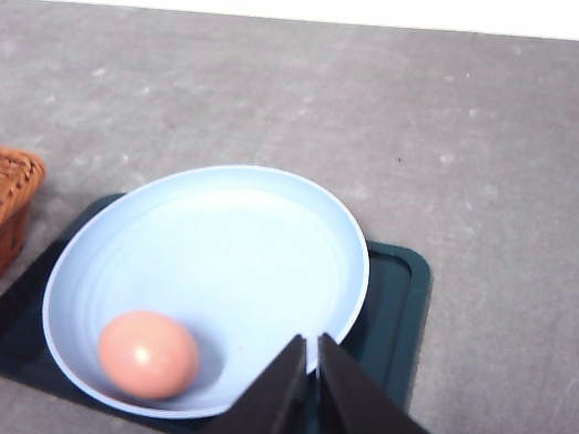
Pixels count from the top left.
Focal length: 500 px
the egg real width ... 0.053 meters.
